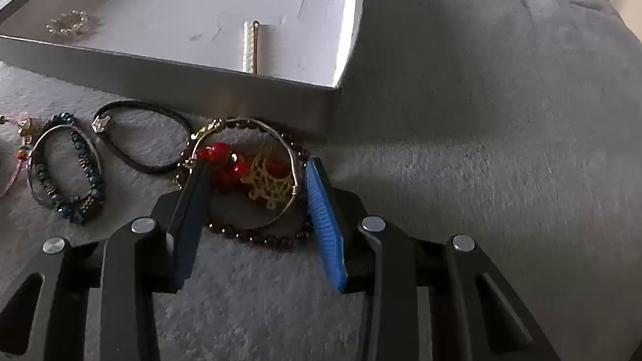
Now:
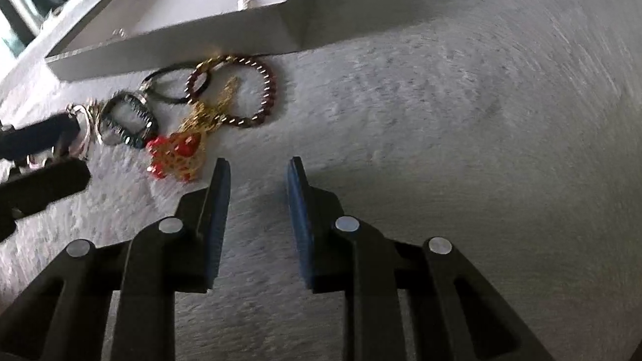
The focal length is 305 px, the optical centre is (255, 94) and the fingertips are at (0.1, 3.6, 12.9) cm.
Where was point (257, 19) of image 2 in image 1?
[292, 95]
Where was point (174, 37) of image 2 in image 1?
[154, 72]
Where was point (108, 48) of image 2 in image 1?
[59, 50]
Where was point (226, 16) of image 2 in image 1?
[242, 76]
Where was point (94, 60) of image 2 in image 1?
[40, 54]
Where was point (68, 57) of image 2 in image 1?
[9, 38]
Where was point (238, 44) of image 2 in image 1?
[246, 108]
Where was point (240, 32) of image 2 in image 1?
[256, 98]
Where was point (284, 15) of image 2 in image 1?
[328, 99]
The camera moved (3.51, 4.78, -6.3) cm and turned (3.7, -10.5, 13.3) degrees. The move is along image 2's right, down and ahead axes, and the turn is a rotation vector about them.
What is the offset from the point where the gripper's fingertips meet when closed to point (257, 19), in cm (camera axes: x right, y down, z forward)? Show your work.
Match in image 1: (292, 95)
Lens distortion: small
With the camera's turn undone = (292, 95) rotated by (-3.7, 10.5, -13.3) degrees = (352, 99)
Parallax in x = 352 - 257 = 95 px
Pixels from centre = 352 - 255 = 97 px
Depth = (focal length × move right - pixels from centre × move ahead) / parallax = (305 × 3.51 - 97 × (-6.3)) / 95 = (1070.55 - (-611.1)) / 95 = 1681.65 / 95 = 17.7 cm
Right of the camera = (x - centre x) × depth / focal length = (257 - 255) × 17.7 / 305 = 0.1 cm
Down from the camera = (y - centre y) × depth / focal length = (19 - 94) × 17.7 / 305 = -4.4 cm
From the fingertips = (right, down, depth) - fingertips = (0.1, -4.4, 17.7) - (0.1, 3.6, 12.9) = (0.0, -8.0, 4.8) cm
Between the fingers? no
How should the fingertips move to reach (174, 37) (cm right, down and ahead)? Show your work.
Match in image 1: (154, 72)
Lens distortion: small
With the camera's turn undone = (154, 72) rotated by (-3.7, 10.5, -13.3) degrees = (213, 109)
Parallax in y = 109 - 37 = 72 px
Pixels from centre = 109 - 94 = 15 px
Depth = (focal length × move down - pixels from centre × move ahead) / parallax = (305 × 4.78 - 15 × (-6.3)) / 72 = (1457.9 - (-94.5)) / 72 = 1552.4 / 72 = 21.6 cm
Right of the camera ≈ -5.9 cm
Down from the camera ≈ -4.2 cm
From the fingertips = (right, down, depth) - fingertips = (-5.9, -4.2, 21.6) - (0.1, 3.6, 12.9) = (-6.0, -7.8, 8.7) cm
Between the fingers? no
